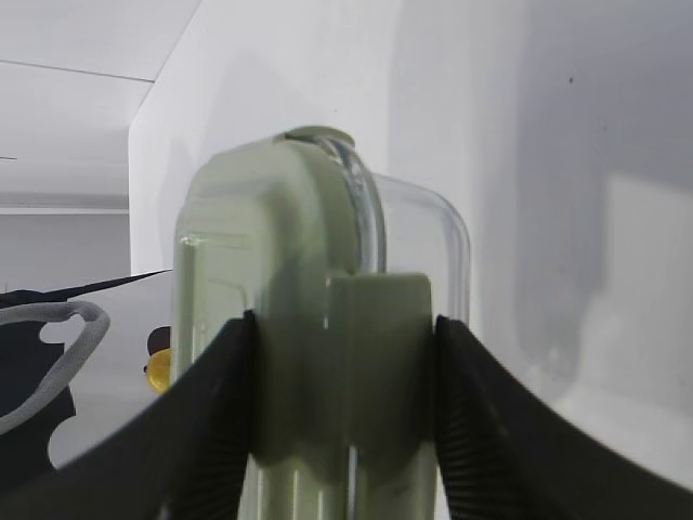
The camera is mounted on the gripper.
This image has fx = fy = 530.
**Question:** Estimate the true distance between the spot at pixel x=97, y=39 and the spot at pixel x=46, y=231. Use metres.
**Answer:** 0.784 metres

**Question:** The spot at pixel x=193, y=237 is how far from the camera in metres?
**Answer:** 0.146 metres

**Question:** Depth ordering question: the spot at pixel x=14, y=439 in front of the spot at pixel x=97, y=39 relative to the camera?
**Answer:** yes

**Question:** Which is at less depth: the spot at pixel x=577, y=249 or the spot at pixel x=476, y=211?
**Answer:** the spot at pixel x=577, y=249

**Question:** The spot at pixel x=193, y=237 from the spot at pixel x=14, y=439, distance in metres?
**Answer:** 0.302 metres

